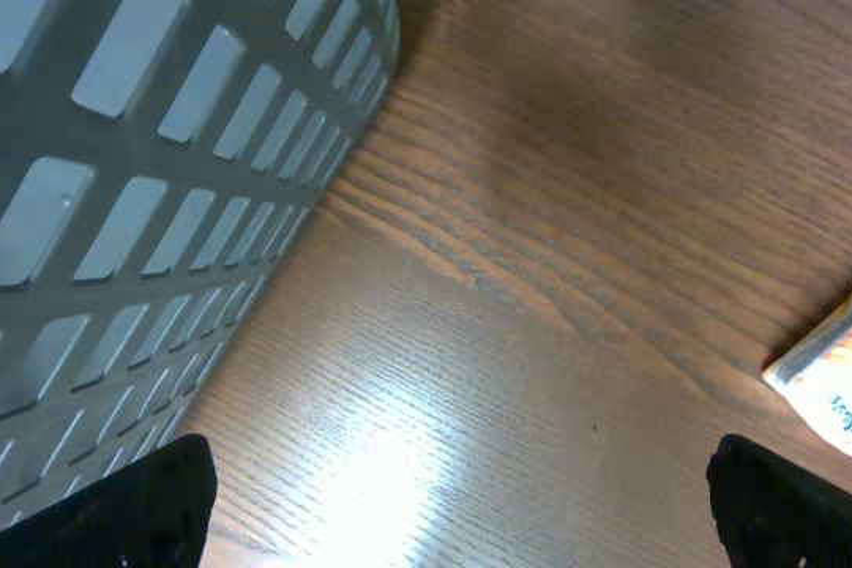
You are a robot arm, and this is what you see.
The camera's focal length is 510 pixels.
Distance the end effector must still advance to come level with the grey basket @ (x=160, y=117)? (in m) Roughly 0.038 meters
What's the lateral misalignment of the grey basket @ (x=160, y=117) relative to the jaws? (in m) 0.060 meters to the left
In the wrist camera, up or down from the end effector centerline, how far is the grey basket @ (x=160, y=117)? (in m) 0.057 meters up
